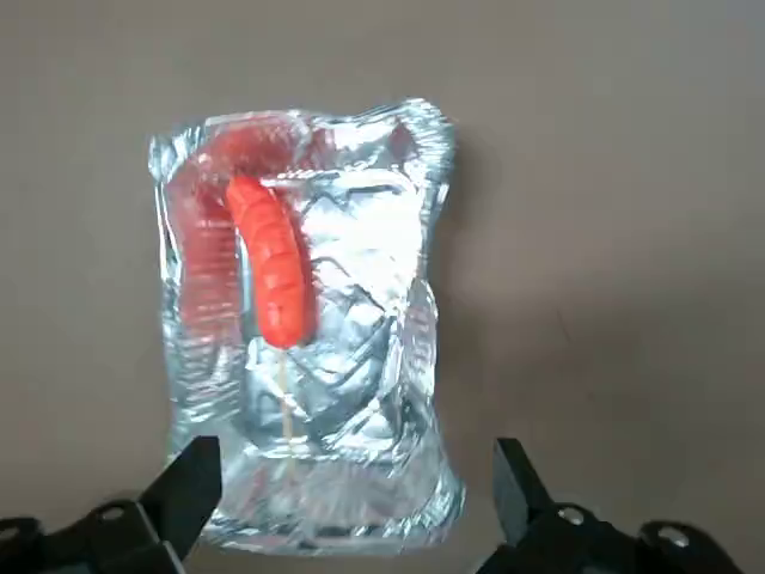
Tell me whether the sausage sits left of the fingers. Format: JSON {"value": true}
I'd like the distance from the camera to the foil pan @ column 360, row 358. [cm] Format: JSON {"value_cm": 26.6}
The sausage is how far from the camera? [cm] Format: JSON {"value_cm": 26.3}
